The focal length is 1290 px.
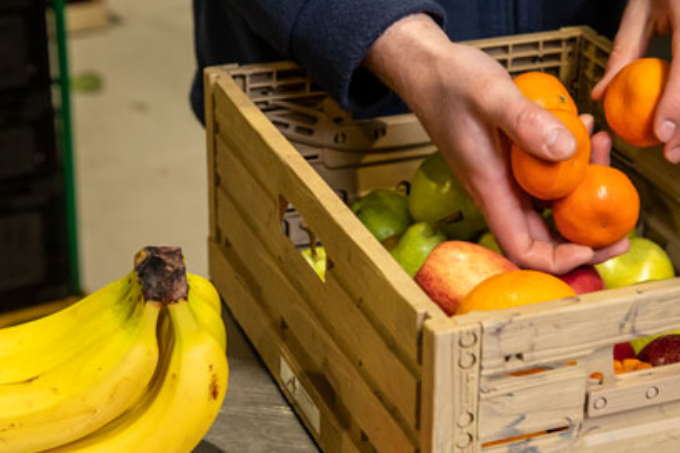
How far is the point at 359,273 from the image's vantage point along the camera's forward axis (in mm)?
1075

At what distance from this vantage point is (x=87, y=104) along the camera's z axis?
16.2 ft

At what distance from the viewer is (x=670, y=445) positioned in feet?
3.50

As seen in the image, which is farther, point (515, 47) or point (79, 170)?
point (79, 170)

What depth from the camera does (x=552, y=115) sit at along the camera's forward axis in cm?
115

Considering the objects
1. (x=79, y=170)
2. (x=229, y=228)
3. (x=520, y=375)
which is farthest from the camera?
(x=79, y=170)

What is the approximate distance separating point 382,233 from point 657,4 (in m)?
0.40

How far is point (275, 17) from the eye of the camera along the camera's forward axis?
4.68 feet

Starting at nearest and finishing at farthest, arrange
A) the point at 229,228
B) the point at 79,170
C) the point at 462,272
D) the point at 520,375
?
the point at 520,375, the point at 462,272, the point at 229,228, the point at 79,170

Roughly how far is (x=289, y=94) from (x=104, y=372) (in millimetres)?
477

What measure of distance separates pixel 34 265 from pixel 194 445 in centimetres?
230

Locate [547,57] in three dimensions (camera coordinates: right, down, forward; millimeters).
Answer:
(262, -214, 1610)

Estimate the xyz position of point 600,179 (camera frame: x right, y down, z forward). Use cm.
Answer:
(25, -5, 121)

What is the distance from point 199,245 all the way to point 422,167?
2.70 metres

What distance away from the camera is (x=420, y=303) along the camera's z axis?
97cm

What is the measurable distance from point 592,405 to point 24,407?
19.5 inches

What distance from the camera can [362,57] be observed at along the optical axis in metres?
1.34

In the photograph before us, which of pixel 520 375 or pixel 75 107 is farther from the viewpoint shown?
pixel 75 107

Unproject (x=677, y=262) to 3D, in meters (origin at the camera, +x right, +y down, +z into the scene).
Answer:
(0.39, 0.04, 1.45)

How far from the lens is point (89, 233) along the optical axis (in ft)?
13.5

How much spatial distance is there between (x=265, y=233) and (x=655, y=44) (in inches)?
44.3

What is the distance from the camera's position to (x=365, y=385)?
1.12 m
